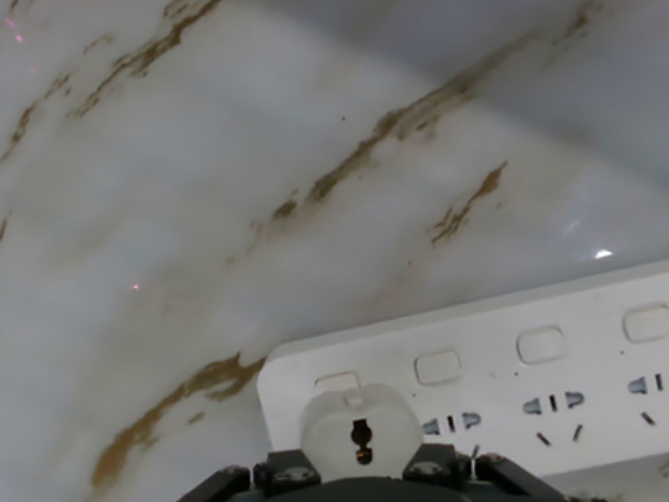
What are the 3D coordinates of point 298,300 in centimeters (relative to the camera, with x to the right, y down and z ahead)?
(-1.6, 2.2, 33.0)

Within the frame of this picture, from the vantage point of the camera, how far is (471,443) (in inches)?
11.93

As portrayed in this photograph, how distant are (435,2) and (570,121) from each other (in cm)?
7.5

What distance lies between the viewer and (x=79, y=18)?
1.057ft

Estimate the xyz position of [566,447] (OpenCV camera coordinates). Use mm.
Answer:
(96, 81, 299)

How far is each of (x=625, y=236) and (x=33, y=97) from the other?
0.262 metres

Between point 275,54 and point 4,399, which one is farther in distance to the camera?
point 4,399

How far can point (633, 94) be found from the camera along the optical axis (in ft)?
0.997

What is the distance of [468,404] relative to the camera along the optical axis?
0.300 m

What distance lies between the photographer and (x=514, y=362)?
0.971 ft

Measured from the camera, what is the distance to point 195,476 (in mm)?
347

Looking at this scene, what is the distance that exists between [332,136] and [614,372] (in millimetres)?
152

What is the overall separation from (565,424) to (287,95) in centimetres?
18.0

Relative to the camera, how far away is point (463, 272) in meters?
0.321

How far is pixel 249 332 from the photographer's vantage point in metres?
0.334

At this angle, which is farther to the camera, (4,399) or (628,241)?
(4,399)

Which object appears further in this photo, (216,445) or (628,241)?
(216,445)

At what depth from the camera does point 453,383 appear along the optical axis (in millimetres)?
300

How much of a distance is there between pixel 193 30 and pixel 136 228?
0.089 metres

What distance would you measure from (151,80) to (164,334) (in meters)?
0.112

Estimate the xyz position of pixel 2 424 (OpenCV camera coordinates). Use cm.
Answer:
(-15.5, 8.1, 35.2)
